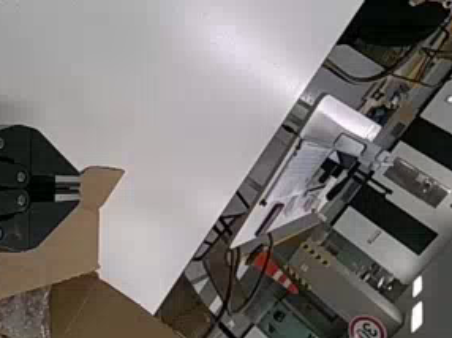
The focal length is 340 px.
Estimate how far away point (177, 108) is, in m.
0.365
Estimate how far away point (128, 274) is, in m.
0.522
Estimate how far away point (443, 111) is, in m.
8.549
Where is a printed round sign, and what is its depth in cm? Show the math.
Position in the image: (365, 327)
Edges: (350, 333), (386, 333)
Apparent size = 386 − 350 = 36 px
True size ≈ 44.0 cm
Depth = focal length × true size / apparent size = 340 × 44.0 / 36 = 415.6 cm
